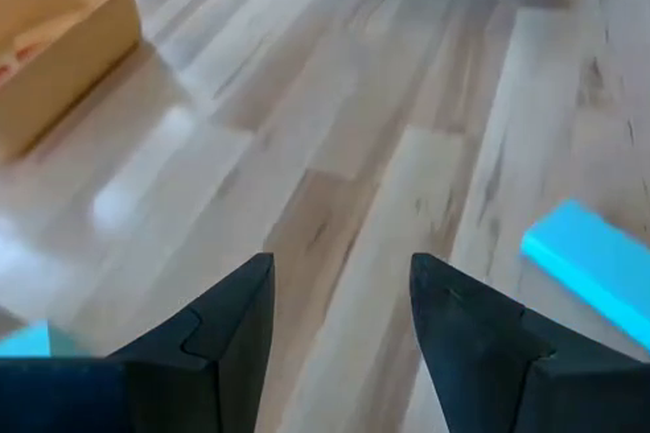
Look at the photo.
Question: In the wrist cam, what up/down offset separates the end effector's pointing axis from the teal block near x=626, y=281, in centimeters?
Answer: 3.0cm down.

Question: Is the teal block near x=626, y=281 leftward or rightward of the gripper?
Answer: Right.

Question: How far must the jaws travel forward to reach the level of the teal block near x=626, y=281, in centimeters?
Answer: 4.6cm.

